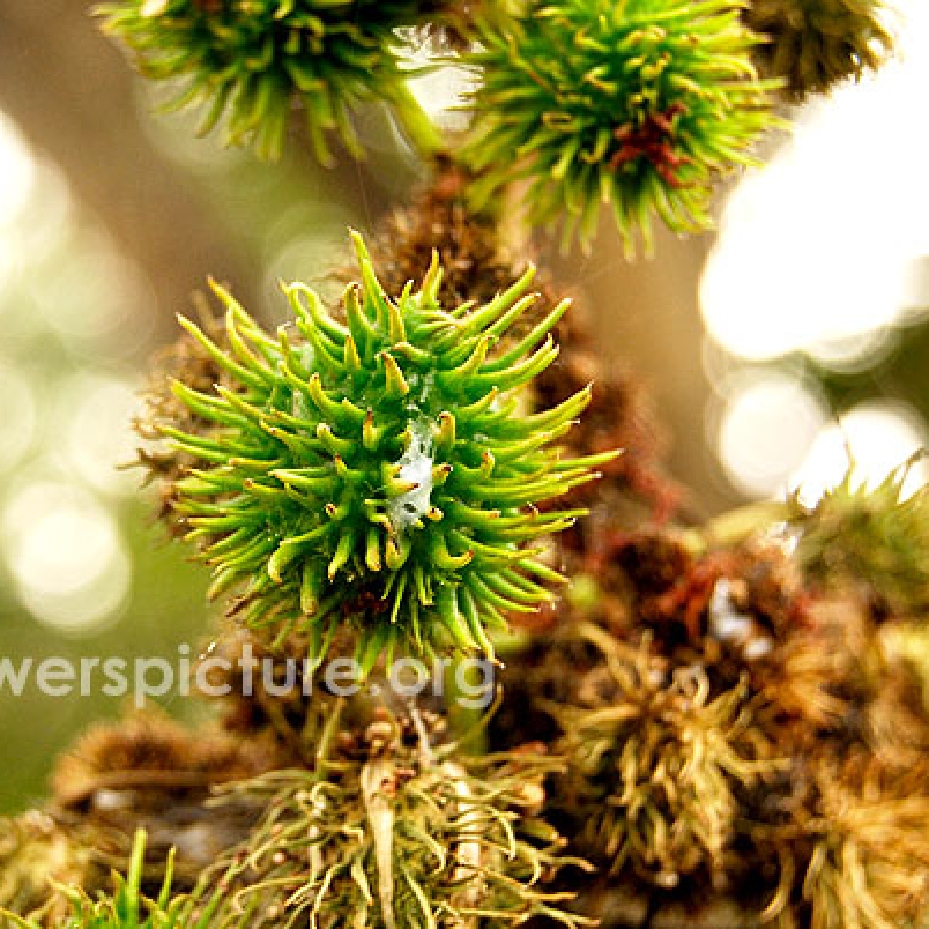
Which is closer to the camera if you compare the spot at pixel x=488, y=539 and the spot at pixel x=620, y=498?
the spot at pixel x=488, y=539
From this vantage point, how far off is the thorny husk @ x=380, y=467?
9 cm
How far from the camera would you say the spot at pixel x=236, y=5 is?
11 cm
